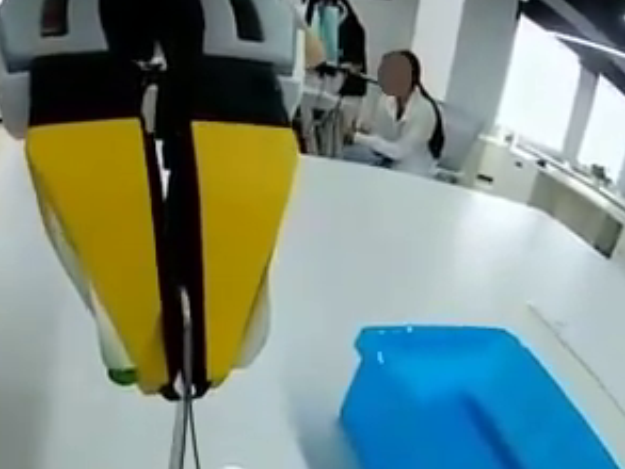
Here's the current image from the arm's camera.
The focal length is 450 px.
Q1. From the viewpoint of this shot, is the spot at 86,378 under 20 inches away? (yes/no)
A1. Yes.

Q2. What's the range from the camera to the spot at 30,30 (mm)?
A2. Roughly 80 millimeters.

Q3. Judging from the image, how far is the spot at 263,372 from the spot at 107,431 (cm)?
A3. It comes to 9.6 centimeters.

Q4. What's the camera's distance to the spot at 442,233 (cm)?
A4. Roughly 58.2 centimeters from the viewpoint.

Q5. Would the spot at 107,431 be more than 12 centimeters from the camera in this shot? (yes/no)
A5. Yes.

